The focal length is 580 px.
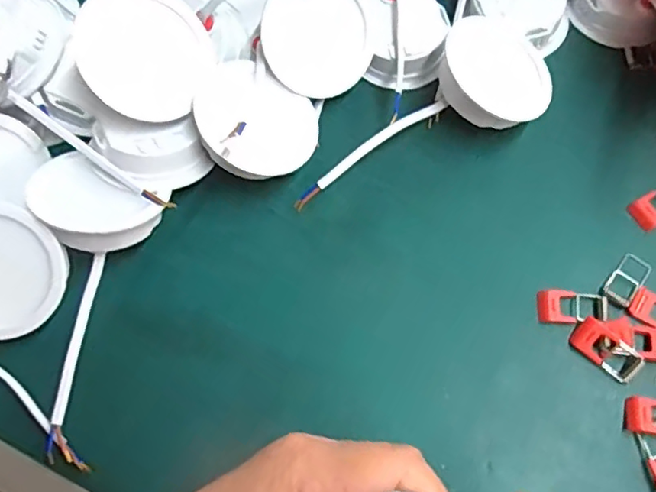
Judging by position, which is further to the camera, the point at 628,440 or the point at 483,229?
the point at 483,229

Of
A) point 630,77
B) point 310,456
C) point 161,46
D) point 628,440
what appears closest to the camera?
point 310,456

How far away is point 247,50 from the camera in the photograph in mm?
362

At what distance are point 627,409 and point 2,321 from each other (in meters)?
0.33

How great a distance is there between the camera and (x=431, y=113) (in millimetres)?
350

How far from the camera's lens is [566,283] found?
0.32 m

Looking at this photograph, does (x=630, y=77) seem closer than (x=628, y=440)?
No

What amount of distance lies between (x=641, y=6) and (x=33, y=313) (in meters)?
0.40

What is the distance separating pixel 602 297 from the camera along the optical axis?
1.013ft

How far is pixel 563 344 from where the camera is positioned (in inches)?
12.02

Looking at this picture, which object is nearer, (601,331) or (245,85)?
(601,331)

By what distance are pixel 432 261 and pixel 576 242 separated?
8.4 cm

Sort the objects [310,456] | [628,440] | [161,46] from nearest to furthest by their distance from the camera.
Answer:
[310,456] → [628,440] → [161,46]

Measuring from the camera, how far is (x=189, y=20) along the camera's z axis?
13.08 inches

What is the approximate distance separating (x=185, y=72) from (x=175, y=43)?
0.02 metres

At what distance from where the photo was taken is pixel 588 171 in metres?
0.34

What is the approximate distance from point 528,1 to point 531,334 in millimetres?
217

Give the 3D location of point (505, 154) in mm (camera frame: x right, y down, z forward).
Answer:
(108, -55, 344)

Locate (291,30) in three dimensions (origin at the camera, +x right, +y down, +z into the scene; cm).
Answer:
(-2.1, -12.6, 33.9)

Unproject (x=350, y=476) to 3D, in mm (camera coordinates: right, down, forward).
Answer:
(8, 79, 197)

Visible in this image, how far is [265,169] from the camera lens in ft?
1.08

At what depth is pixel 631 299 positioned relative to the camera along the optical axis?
30.7 centimetres

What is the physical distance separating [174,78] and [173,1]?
0.05 metres
